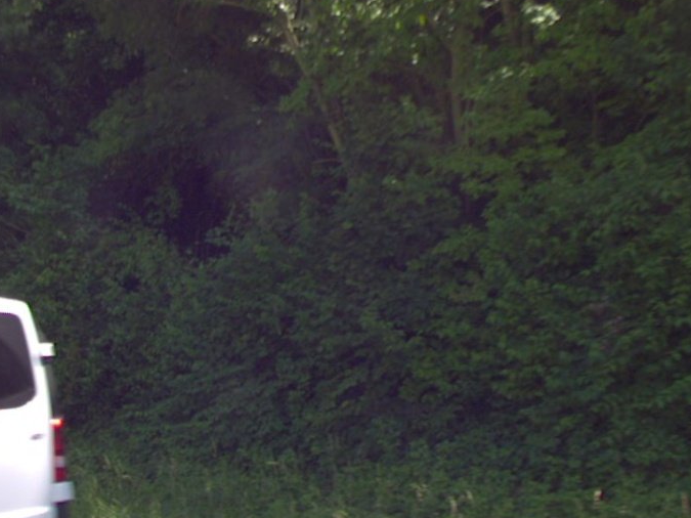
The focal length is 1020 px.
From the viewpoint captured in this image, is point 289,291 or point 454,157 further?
point 289,291

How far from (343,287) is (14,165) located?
7683 mm

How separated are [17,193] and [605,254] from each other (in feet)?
29.0

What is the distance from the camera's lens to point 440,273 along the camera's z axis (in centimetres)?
1142

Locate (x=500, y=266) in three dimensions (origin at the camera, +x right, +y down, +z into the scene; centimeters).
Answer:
(145, 9, 1040)

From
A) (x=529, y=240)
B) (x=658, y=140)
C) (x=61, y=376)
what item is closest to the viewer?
(x=61, y=376)

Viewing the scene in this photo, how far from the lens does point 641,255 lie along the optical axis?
969 centimetres

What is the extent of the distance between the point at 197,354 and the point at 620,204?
6506 mm

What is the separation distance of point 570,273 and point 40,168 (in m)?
11.0

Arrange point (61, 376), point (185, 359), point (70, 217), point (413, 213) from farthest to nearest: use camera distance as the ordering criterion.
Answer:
1. point (70, 217)
2. point (413, 213)
3. point (185, 359)
4. point (61, 376)

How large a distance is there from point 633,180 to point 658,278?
1.55 metres

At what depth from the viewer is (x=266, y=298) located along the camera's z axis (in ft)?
40.2

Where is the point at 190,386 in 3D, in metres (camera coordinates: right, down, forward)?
(-0.54, 0.43, 3.47)

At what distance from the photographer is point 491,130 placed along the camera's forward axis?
10508mm

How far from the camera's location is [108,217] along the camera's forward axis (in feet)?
53.0

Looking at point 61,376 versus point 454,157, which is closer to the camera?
point 61,376

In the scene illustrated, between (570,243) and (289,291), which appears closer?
(570,243)

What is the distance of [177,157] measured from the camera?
16456 millimetres

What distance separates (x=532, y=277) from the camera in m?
10.3

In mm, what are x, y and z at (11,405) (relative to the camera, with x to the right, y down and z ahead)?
(-1020, 432, 2991)

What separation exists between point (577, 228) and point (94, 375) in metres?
7.16

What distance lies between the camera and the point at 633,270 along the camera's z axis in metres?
9.92

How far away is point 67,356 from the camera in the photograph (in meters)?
3.06
